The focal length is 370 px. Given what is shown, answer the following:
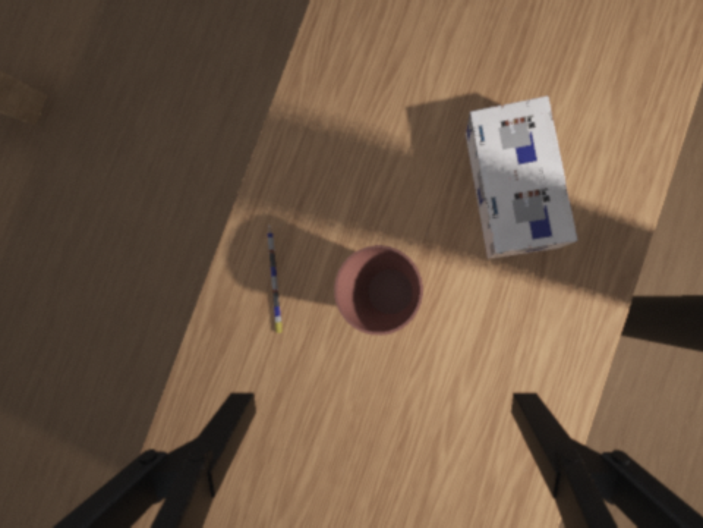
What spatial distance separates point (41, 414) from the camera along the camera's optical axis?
1533mm

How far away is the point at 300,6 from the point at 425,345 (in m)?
1.52

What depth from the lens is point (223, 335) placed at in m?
0.52

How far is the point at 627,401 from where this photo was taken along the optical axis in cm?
107.2

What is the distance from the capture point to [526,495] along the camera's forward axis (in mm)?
411

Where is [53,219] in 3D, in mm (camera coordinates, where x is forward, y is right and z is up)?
(1611, -1207, 181)

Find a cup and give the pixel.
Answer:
[378,289]

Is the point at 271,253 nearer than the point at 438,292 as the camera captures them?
No

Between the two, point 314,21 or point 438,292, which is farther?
point 314,21

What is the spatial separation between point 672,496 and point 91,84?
2096mm

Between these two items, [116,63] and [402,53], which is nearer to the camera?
[402,53]

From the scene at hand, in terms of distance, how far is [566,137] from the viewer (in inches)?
17.22

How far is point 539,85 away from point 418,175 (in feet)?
0.62

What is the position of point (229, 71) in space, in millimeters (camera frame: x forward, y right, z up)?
(1496, -473, 759)

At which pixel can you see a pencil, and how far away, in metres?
(274,282), 0.497 metres

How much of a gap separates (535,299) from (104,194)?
1.69m

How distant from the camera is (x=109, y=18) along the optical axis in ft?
5.41

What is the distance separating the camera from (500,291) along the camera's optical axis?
43.8 cm

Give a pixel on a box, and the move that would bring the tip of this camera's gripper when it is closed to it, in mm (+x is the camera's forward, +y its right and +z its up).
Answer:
(519,179), offset (246, 173, 147)

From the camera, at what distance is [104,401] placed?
4.848 feet
